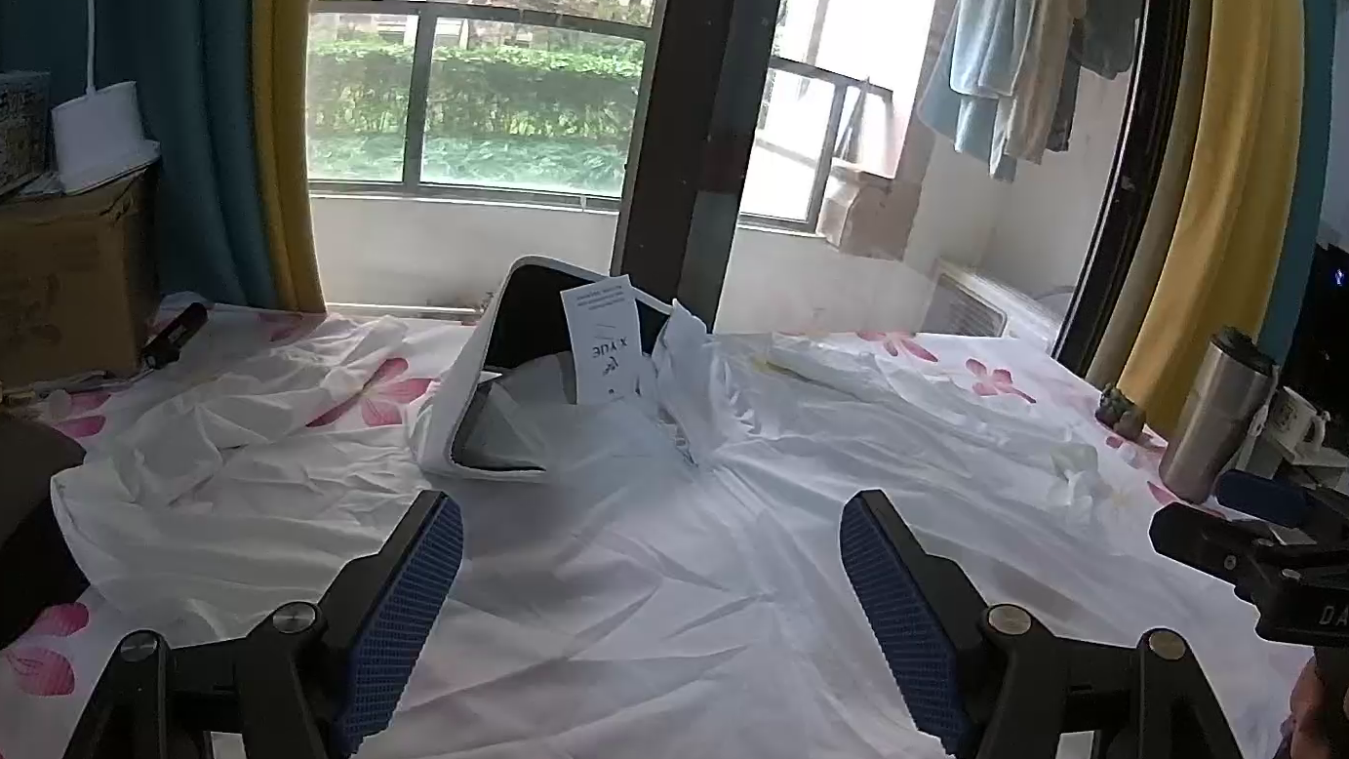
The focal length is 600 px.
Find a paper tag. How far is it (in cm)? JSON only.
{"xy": [601, 340], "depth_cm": 41.3}
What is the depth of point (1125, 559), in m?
0.32
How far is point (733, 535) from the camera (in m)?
0.33
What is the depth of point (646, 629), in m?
0.26
